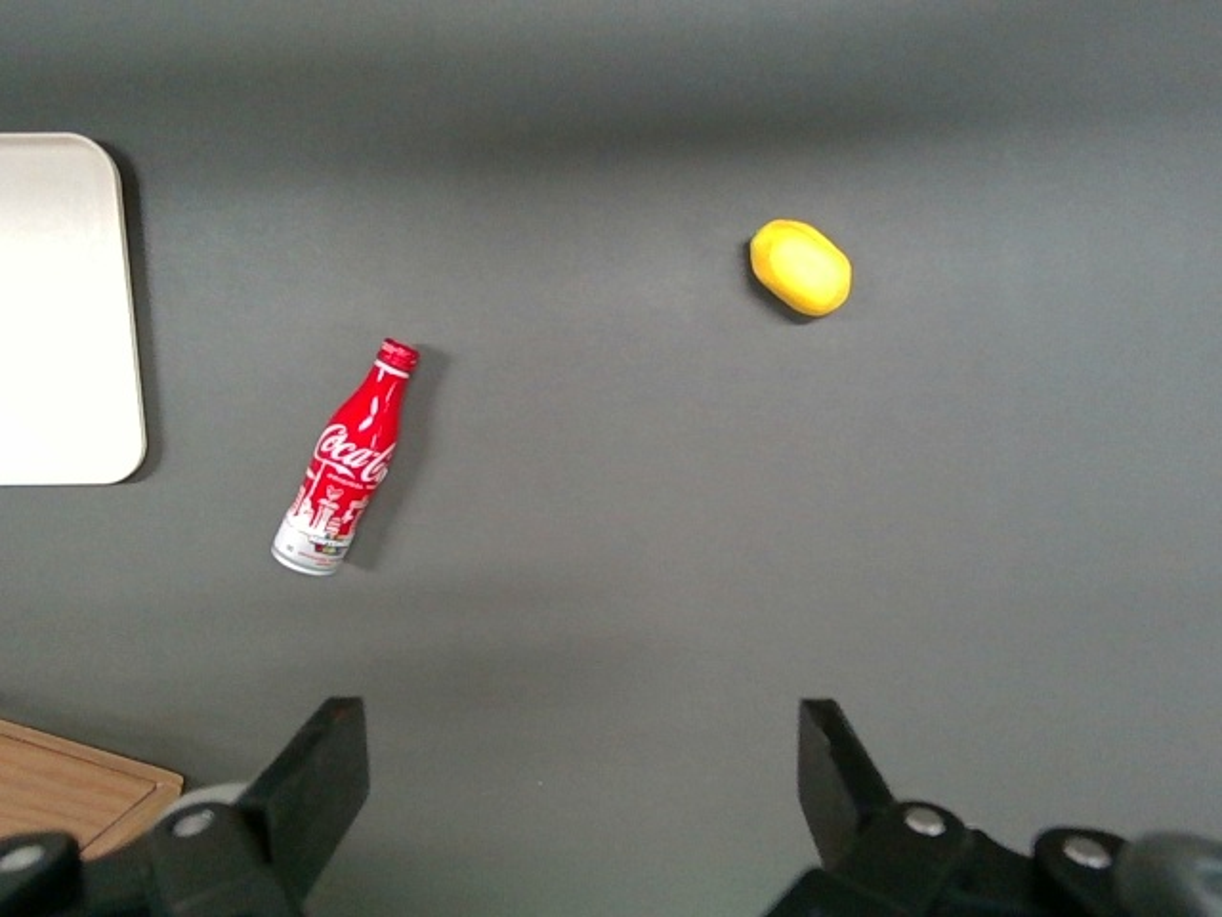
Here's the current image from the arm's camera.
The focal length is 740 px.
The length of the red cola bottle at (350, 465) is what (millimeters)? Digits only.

190

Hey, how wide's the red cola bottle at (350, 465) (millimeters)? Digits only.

55

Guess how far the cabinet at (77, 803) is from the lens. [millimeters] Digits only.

572

